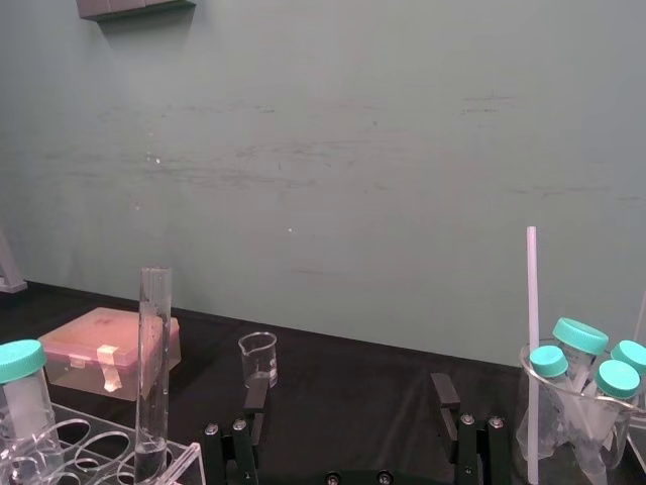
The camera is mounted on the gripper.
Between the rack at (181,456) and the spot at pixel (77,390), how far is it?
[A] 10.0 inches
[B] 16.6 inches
A

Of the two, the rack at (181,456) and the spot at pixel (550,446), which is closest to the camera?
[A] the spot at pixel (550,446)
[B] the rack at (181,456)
B

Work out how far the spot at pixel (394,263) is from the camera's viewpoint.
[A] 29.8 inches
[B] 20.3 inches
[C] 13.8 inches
A

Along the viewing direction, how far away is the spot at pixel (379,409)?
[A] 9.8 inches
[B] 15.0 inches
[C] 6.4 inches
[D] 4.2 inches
B

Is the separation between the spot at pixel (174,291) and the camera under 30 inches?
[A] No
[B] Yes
A

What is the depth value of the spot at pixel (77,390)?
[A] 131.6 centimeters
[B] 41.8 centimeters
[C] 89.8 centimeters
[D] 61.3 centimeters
B

